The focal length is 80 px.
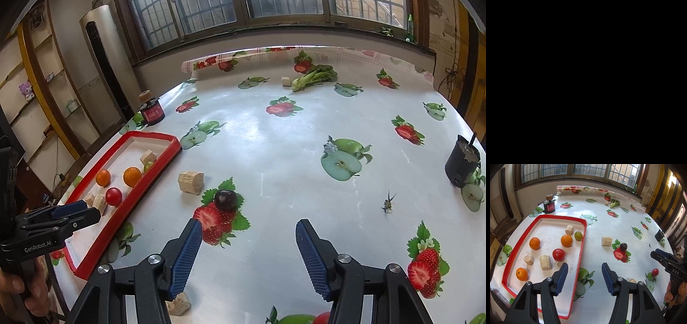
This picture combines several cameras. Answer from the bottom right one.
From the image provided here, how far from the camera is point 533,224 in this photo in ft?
0.780

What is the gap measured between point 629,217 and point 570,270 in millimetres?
465

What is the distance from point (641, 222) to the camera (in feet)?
1.336

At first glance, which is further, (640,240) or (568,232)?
(640,240)

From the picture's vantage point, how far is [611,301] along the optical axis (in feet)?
0.462

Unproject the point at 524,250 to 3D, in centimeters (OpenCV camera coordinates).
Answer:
(-19.2, 2.0, 18.8)

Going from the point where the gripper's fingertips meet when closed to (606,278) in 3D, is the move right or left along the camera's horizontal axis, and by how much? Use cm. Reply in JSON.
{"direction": "right", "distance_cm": 2.9}

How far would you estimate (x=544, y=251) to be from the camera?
199 millimetres

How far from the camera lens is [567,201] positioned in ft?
1.406

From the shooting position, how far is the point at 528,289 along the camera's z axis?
0.173 ft

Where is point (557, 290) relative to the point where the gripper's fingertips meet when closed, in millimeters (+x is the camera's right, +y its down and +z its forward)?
(-28, 13, -66)

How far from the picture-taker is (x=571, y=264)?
0.622 feet

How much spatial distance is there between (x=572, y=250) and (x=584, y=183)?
1275mm

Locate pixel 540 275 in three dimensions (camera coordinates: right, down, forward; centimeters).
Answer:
(-11.1, 7.7, 15.8)

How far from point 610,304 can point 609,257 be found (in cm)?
13.7

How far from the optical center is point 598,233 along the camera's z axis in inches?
10.71

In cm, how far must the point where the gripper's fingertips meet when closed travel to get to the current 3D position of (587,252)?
9.0

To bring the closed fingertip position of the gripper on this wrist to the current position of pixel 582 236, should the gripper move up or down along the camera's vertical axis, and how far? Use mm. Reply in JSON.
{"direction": "up", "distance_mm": 61}

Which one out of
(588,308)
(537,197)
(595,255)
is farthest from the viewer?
(537,197)

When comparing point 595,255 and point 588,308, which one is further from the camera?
point 595,255

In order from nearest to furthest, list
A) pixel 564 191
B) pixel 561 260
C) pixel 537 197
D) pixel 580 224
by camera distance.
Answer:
1. pixel 561 260
2. pixel 580 224
3. pixel 564 191
4. pixel 537 197

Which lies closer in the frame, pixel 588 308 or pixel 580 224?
pixel 588 308

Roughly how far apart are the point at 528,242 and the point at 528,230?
0.043 metres

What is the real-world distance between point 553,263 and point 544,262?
0.097 feet

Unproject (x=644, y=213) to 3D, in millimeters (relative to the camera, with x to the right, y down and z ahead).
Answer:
(599, -314, 539)

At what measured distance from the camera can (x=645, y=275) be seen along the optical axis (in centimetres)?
18.7

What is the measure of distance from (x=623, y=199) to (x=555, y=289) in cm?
73.4
